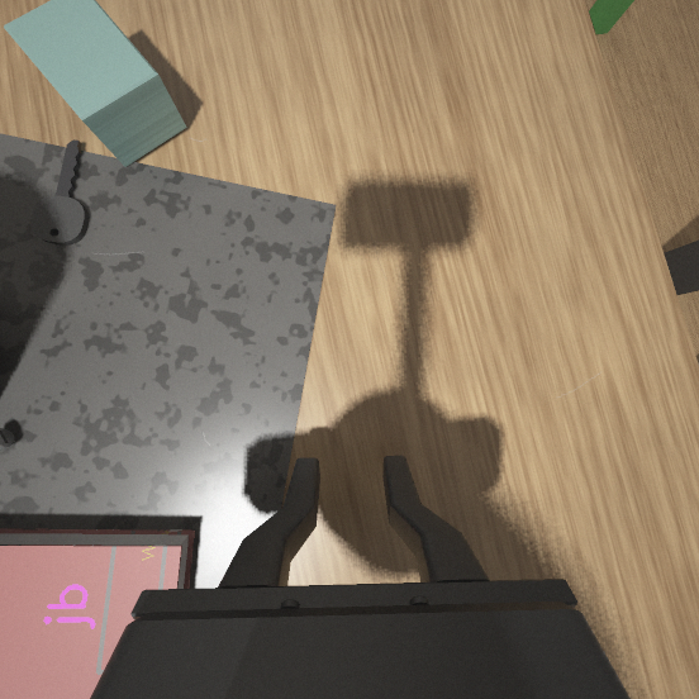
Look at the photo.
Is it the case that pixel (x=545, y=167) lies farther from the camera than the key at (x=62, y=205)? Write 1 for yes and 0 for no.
1

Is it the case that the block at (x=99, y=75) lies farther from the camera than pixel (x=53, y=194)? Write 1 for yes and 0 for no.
0

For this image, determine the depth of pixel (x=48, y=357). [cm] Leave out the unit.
13.6

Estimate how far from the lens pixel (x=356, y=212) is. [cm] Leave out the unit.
15.9

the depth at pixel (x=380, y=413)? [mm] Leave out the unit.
149

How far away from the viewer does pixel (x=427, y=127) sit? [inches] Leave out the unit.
6.6

